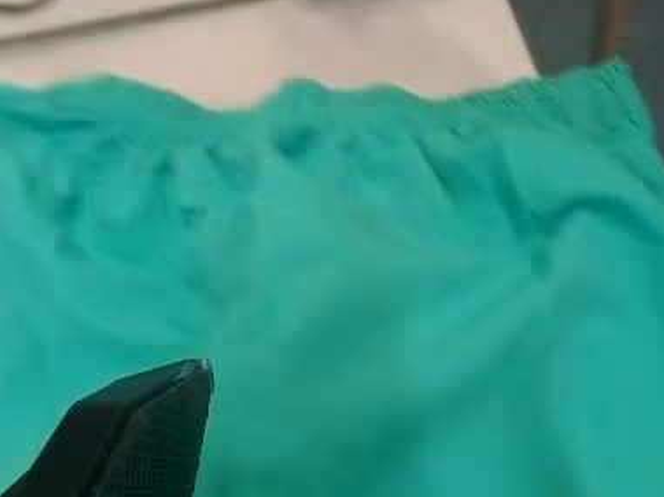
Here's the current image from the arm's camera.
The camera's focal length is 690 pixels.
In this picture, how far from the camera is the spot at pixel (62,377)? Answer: 203 mm
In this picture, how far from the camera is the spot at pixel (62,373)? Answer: 204 mm
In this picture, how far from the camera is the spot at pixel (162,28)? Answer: 363 mm
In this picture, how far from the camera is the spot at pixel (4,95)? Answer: 261 mm
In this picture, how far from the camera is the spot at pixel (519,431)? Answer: 154 mm
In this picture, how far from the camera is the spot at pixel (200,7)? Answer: 372 mm
